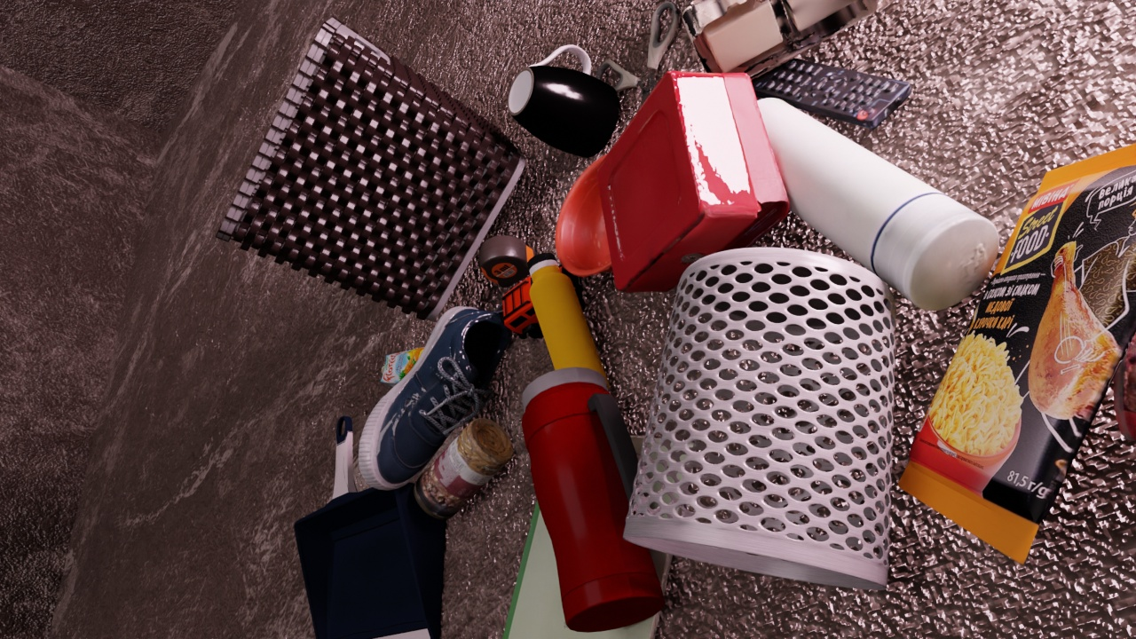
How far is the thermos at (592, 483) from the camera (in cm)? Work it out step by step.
Edge pixels: (562, 369), (614, 629)
Real span across the line of sight ~ 21.3 cm
Span in the image = sqrt((614 - 562)**2 + (629 - 369)**2) = 265 px
Focal length ~ 810 px
Distance from the camera = focal length * real span / span in the image = 810 * 21.3 / 265 = 65.1 cm
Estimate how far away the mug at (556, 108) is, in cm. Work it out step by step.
Edge pixels: (532, 65), (599, 152)
Real span across the line of sight ~ 11.8 cm
Span in the image = sqrt((599 - 532)**2 + (152 - 65)**2) = 110 px
Distance from the camera = focal length * real span / span in the image = 810 * 11.8 / 110 = 86.9 cm
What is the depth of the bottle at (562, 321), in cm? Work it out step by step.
Edge pixels: (539, 255), (578, 368)
Real span across the line of sight ~ 11.3 cm
Span in the image = sqrt((578 - 539)**2 + (368 - 255)**2) = 120 px
Distance from the camera = focal length * real span / span in the image = 810 * 11.3 / 120 = 76.3 cm
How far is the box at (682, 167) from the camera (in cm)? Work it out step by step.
Edge pixels: (671, 71), (671, 288)
Real span across the line of sight ~ 17.3 cm
Span in the image = 288 - 71 = 217 px
Distance from the camera = focal length * real span / span in the image = 810 * 17.3 / 217 = 64.6 cm
